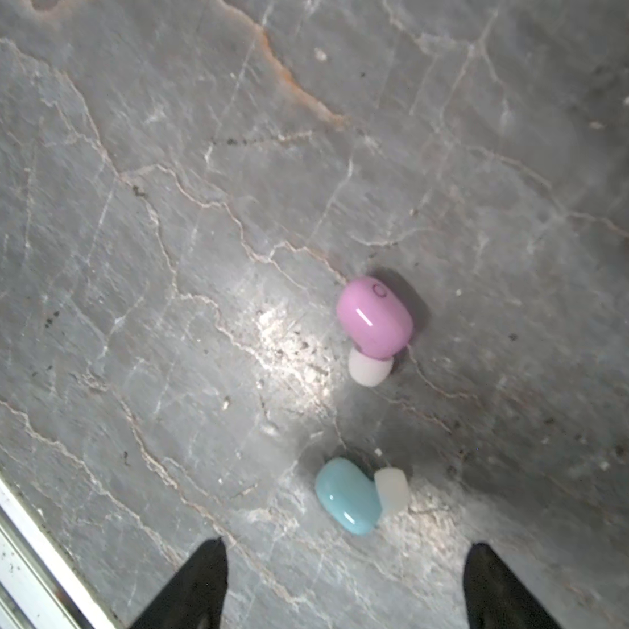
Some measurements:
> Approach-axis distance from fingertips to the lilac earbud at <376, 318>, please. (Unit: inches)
1.0 inches.
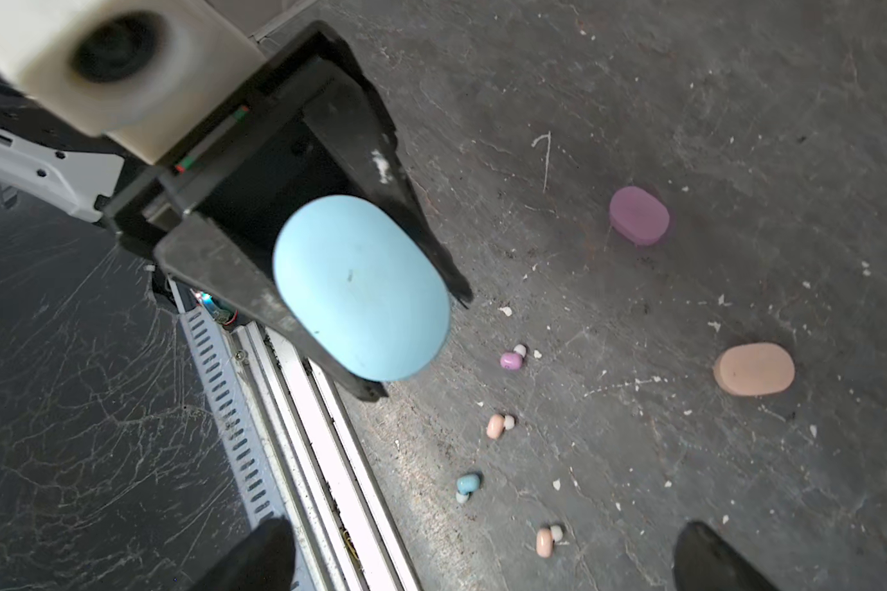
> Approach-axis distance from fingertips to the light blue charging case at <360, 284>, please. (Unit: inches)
2.1 inches.
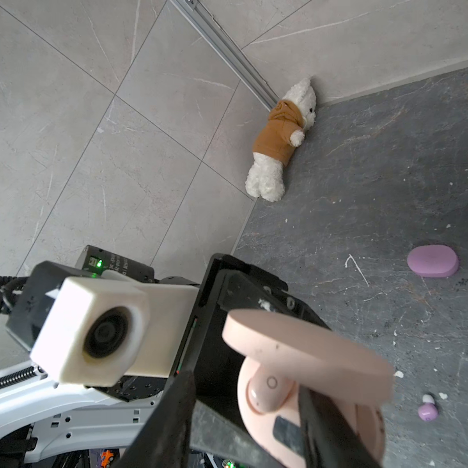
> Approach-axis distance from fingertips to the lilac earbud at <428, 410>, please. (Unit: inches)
5.4 inches.
